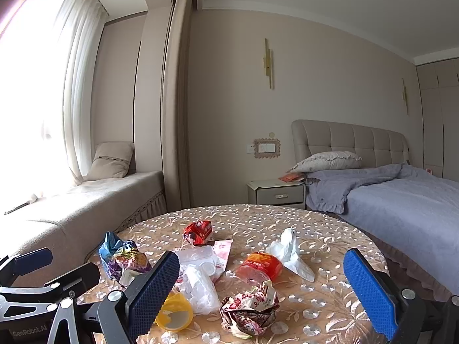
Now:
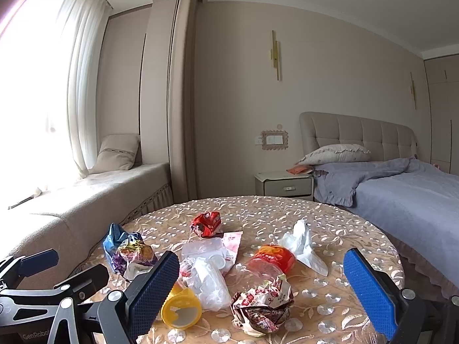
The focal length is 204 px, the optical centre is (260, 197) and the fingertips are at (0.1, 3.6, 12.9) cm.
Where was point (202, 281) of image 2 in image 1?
[193, 287]
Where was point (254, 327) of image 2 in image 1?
[241, 329]
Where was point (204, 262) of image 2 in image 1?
[194, 269]
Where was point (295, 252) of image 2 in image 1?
[282, 259]
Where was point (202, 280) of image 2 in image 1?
[192, 286]
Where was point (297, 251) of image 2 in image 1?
[284, 258]
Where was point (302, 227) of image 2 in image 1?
[289, 236]
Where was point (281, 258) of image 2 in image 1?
[268, 265]
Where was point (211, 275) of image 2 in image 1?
[201, 281]
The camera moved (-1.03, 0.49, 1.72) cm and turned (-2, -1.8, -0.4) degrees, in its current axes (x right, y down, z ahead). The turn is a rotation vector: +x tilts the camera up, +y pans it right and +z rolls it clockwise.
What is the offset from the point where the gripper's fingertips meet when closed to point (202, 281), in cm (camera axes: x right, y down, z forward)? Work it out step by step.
In image 1: (193, 287)
Lens distortion: too large to triangulate
Estimated depth ≈ 22.8 cm
Right of the camera ≈ -7.2 cm
Down from the camera ≈ 10.5 cm
Offset = (right, down, depth) − fingertips = (-7.2, 10.5, 22.8) − (0.1, 3.6, 12.9) = (-7.3, 6.9, 9.9) cm
If I closed now, would that point be between the fingertips? no
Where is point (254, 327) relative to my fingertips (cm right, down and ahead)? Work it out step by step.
In image 1: (241, 329)
Lens distortion: too large to triangulate
Estimated depth ≈ 19.3 cm
Right of the camera ≈ -0.7 cm
Down from the camera ≈ 14.6 cm
Offset = (right, down, depth) − fingertips = (-0.7, 14.6, 19.3) − (0.1, 3.6, 12.9) = (-0.8, 11.0, 6.4) cm
If I closed now, would that point be between the fingertips? no
